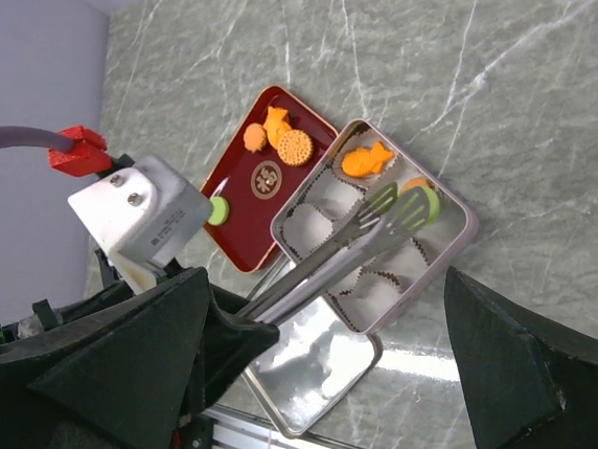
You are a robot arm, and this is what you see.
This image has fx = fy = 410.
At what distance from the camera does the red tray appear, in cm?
60.3
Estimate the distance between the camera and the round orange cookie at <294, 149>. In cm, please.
54.9
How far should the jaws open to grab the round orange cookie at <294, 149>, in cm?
5.0
